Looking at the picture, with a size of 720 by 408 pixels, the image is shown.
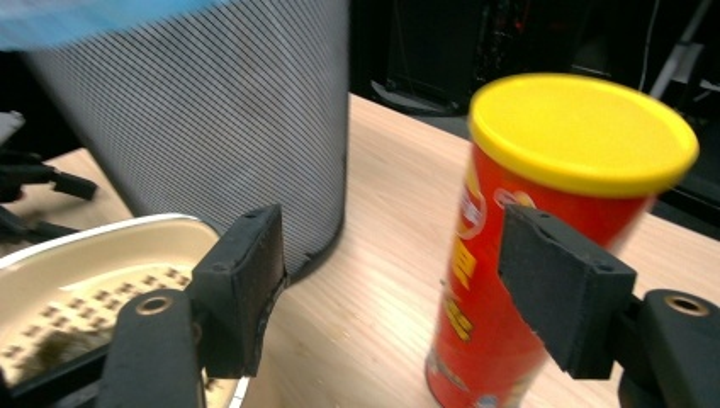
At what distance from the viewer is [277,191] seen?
266 mm

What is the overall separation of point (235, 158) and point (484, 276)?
165mm

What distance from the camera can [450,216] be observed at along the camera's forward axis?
0.40m

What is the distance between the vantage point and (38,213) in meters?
0.42

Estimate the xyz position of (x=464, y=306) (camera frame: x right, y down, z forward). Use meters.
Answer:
(0.051, 0.050, 0.179)

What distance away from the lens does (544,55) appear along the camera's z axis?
6.008ft

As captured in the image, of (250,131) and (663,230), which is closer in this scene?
(250,131)

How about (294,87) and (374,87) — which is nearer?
(294,87)

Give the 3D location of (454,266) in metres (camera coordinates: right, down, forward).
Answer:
(0.046, 0.030, 0.177)

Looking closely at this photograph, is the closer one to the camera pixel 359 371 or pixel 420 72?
pixel 359 371

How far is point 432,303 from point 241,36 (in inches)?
9.80

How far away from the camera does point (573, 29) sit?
1.56m

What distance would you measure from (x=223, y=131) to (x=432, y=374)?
0.684ft

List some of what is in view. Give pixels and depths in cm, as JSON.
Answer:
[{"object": "can", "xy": [481, 267], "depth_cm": 15.6}]

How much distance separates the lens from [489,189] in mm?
133

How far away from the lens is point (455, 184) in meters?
0.45

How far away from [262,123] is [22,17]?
0.366ft

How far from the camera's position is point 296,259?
0.32m
